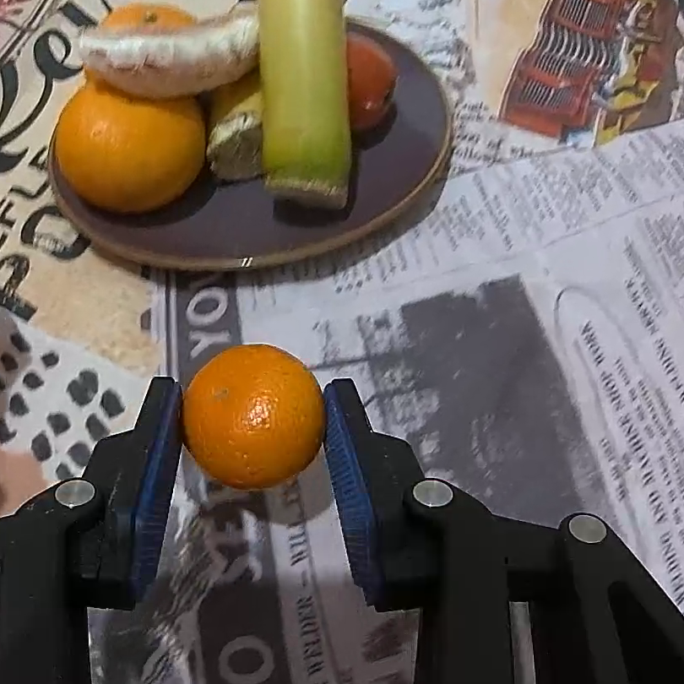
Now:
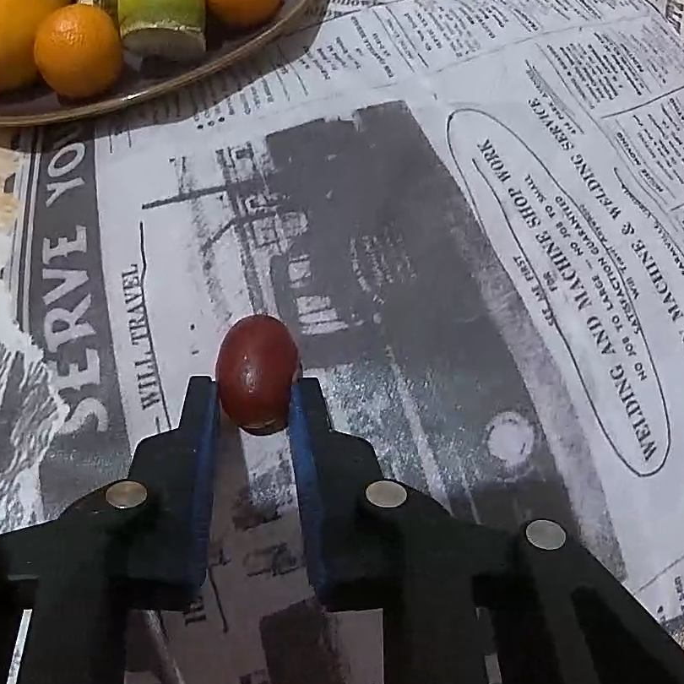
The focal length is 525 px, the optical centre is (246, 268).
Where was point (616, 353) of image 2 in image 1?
[667, 522]
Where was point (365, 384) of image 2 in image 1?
hidden
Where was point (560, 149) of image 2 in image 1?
[646, 332]
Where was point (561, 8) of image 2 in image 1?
[656, 173]
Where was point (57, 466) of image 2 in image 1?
[213, 611]
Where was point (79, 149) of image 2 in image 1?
[221, 299]
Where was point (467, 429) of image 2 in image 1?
hidden
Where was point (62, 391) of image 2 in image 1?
[219, 546]
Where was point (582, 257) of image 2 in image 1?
[653, 439]
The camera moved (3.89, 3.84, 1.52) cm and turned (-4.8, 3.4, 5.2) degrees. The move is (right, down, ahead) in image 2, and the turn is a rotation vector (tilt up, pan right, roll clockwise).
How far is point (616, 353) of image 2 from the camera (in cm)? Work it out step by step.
Match in image 1: (667, 522)
Lens distortion: too large to triangulate
Depth by eye ≈ 11.6 cm
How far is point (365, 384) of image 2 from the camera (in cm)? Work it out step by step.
Match in image 1: hidden, so can't triangulate
Depth by eye ≈ 12.6 cm
